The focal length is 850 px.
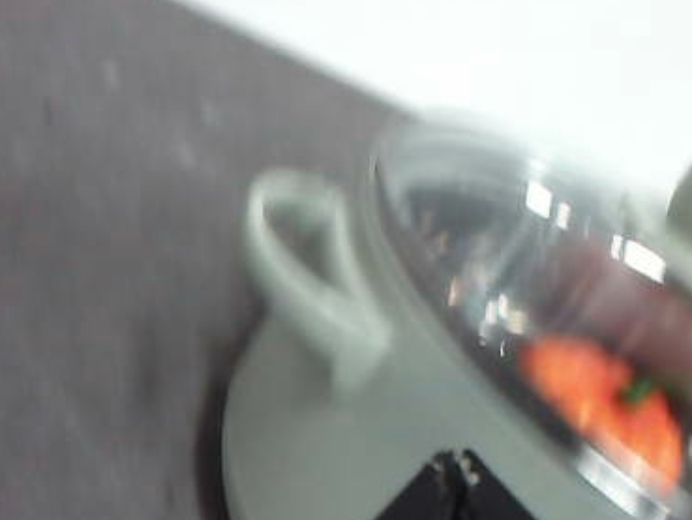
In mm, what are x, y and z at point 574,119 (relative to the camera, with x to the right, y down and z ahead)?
(237, -147, 873)

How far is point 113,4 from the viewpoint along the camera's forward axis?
0.673 m

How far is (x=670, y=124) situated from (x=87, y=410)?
73.6cm

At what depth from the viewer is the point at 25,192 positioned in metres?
0.432

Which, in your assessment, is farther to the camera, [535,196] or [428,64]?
[428,64]

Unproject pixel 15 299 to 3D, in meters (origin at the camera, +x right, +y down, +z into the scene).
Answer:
(-0.133, 0.017, 0.368)

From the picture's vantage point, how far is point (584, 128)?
88.3cm

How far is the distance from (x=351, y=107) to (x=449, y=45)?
0.131 metres

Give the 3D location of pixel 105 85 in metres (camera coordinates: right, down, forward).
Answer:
(-0.149, -0.109, 0.568)

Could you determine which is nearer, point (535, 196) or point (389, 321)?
point (389, 321)

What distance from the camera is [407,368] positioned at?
0.234 meters

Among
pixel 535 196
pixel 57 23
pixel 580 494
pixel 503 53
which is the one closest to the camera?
pixel 580 494

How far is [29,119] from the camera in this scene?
0.489 m

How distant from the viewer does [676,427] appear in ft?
1.153

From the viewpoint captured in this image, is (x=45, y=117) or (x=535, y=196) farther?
(x=45, y=117)

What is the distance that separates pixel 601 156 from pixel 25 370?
70.8 cm

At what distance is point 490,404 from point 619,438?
115mm

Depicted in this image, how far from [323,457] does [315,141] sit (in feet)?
1.398

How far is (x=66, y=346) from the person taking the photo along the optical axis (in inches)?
14.14

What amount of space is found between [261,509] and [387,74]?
61.0 centimetres

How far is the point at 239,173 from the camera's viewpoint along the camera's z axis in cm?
55.8

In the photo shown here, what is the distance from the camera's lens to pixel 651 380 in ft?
1.143

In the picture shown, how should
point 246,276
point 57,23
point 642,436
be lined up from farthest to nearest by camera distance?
point 57,23 → point 246,276 → point 642,436
